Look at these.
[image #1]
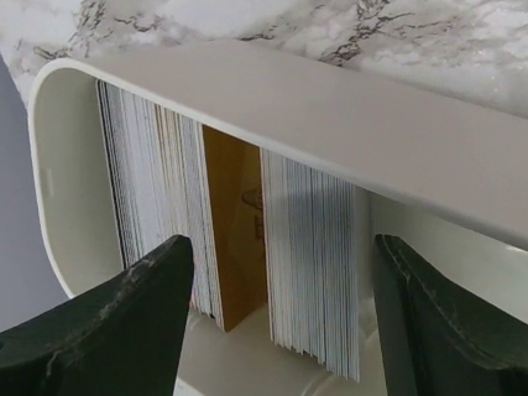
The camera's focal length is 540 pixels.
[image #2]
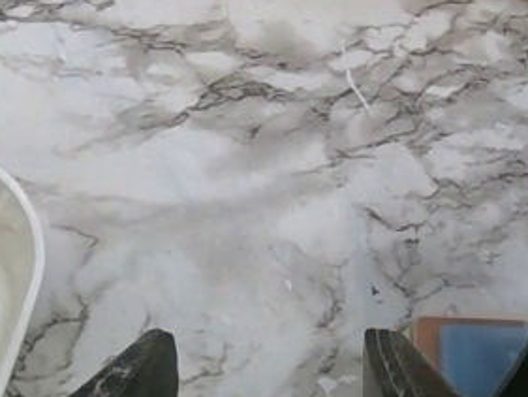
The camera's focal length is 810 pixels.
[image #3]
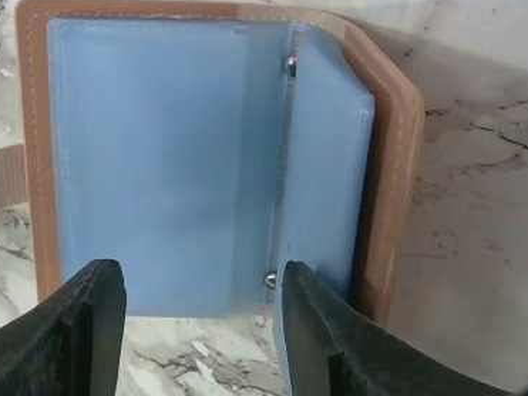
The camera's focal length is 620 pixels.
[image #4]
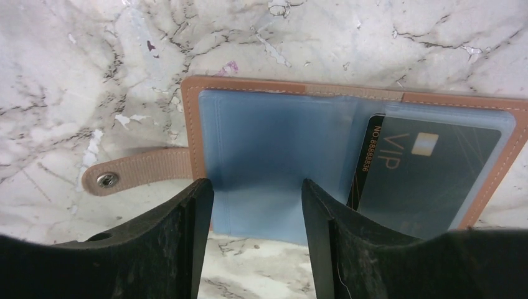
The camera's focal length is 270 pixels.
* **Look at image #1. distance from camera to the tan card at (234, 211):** 18.6 cm
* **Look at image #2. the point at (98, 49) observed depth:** 34.0 cm
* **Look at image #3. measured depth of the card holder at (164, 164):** 16.4 cm
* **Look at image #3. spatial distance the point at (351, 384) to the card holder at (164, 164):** 10.1 cm
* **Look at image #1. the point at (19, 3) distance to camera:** 31.5 cm
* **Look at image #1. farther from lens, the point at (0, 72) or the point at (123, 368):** the point at (0, 72)
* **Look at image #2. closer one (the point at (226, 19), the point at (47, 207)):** the point at (47, 207)
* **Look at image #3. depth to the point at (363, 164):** 12.3 cm
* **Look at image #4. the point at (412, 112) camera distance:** 12.0 cm
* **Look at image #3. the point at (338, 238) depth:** 13.2 cm
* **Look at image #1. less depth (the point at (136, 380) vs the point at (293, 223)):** the point at (136, 380)
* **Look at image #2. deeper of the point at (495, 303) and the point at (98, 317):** the point at (495, 303)
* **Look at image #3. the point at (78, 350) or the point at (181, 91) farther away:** the point at (181, 91)
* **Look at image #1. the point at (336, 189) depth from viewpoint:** 15.2 cm
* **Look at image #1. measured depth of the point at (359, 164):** 11.7 cm
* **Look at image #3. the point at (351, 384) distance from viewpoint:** 7.6 cm
